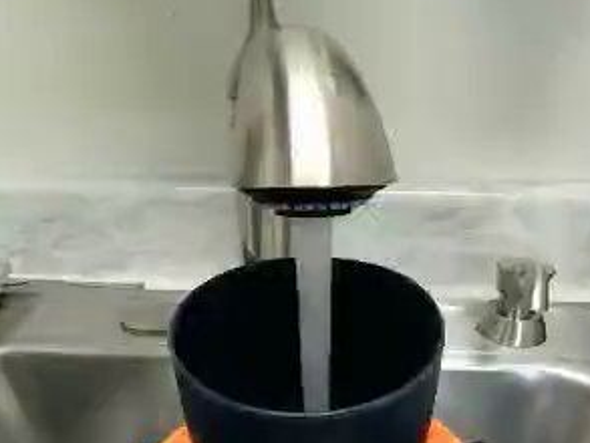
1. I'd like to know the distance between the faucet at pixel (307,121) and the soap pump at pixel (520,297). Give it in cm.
My estimate is 28 centimetres.
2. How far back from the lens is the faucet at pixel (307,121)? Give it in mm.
It's roughly 149 millimetres from the lens.
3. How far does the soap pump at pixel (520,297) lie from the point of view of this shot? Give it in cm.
Around 35 centimetres.
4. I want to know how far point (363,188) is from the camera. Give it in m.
Depth: 0.14 metres.
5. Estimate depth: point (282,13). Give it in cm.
It's about 43 centimetres away.
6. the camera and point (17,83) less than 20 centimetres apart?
No
